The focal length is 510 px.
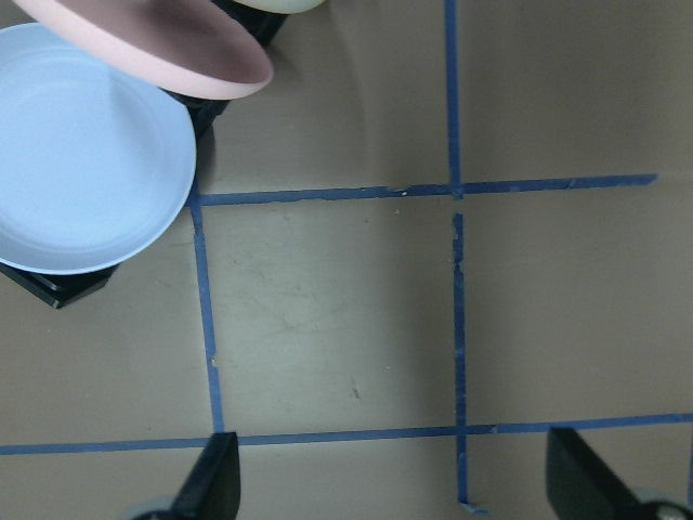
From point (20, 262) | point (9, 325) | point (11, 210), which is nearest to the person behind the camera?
point (20, 262)

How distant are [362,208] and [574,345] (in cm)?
25.1

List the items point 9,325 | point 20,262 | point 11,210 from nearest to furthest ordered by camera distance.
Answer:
1. point 20,262
2. point 11,210
3. point 9,325

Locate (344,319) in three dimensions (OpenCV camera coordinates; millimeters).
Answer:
(-10, 59, 494)

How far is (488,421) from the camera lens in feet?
1.699

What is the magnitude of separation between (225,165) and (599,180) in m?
0.344

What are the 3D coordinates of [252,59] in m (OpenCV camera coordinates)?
(-0.078, -0.153, 0.387)

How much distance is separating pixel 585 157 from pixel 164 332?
0.431m

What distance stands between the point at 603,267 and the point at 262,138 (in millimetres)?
343

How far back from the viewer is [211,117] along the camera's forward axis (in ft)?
1.465

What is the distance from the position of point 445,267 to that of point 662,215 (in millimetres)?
207

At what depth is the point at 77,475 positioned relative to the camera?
1.734ft

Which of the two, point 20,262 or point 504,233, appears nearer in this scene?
point 20,262

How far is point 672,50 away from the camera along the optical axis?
442 mm

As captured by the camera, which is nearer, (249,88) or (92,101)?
(249,88)

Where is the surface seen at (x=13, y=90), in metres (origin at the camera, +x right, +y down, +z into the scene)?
(-0.293, -0.144, 0.432)

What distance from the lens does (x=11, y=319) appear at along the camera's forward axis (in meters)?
0.491

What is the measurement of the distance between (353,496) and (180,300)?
0.274 metres

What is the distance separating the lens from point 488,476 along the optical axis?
532mm

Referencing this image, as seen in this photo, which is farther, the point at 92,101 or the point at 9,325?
the point at 9,325

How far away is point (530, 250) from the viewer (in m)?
0.481

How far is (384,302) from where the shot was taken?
49.1cm

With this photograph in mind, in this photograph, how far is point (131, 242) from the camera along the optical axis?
42.5cm
